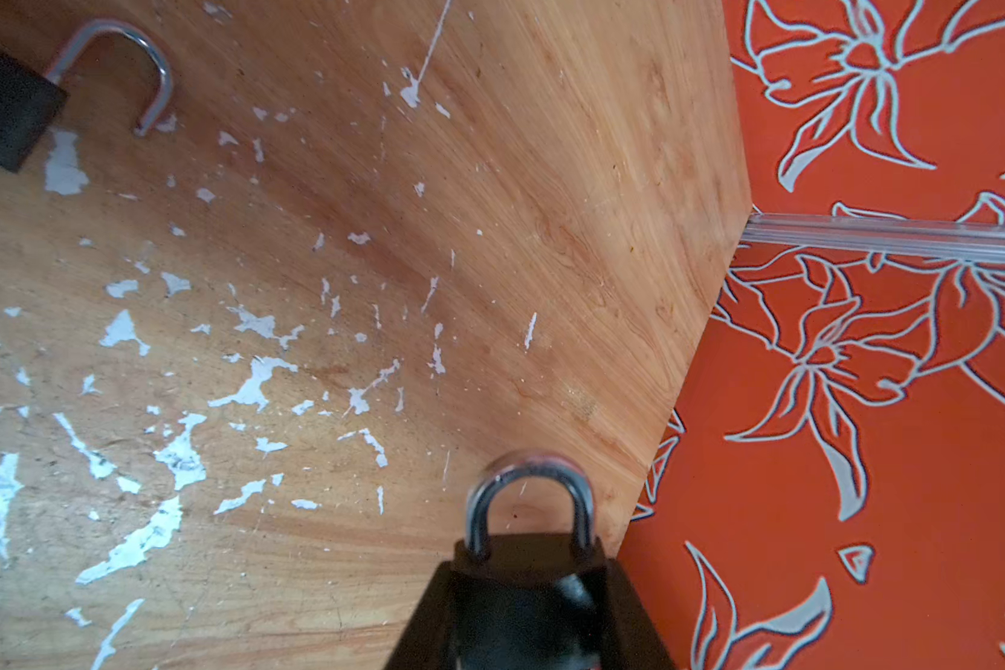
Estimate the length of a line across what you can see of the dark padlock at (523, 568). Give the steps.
True span ≈ 3.2 cm
Opposite edges: (452, 568), (603, 568)
Span in the image = 603 − 452 = 151 px
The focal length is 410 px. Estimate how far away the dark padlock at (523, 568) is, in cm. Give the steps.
Distance from the camera = focal length × true span ÷ span in the image = 410 × 3.2 ÷ 151 = 8.7 cm
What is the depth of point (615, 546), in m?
0.58
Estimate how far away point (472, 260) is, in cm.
27.1
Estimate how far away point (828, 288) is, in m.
0.65
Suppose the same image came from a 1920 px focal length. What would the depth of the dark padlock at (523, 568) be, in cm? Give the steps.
Distance from the camera = focal length × true span ÷ span in the image = 1920 × 3.2 ÷ 151 = 40.7 cm
